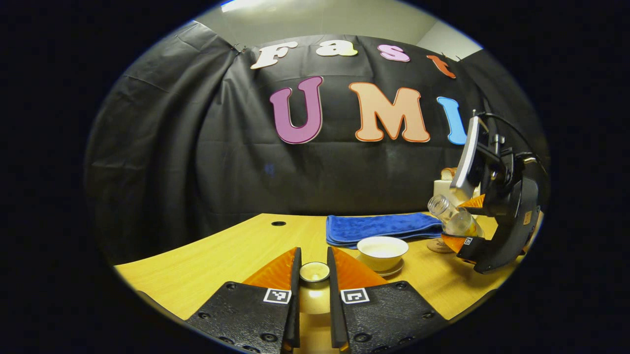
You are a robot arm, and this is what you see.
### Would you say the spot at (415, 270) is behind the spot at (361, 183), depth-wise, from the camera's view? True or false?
False.

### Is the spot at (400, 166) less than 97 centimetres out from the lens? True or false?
True.

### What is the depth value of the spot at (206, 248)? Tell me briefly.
Approximately 26.7 centimetres.

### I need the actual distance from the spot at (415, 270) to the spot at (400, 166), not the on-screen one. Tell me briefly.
About 48.4 centimetres apart.

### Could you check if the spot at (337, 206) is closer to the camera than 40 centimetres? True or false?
False.

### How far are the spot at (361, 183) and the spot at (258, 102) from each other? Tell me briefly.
Looks like 66.3 centimetres.

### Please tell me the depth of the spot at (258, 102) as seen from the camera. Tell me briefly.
66.7 centimetres, roughly.

